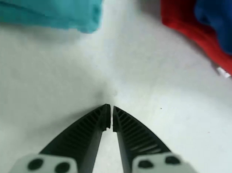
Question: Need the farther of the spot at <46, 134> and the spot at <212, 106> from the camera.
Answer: The spot at <212, 106>

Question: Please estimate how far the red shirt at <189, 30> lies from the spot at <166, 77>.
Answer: 0.043 m

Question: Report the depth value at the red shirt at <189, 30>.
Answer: 0.099 m

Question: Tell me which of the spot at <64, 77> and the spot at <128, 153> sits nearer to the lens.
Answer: The spot at <128, 153>

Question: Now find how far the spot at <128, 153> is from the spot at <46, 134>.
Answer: 0.065 m

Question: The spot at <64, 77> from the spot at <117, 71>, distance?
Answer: 0.038 m

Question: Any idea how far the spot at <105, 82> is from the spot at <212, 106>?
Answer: 0.098 m

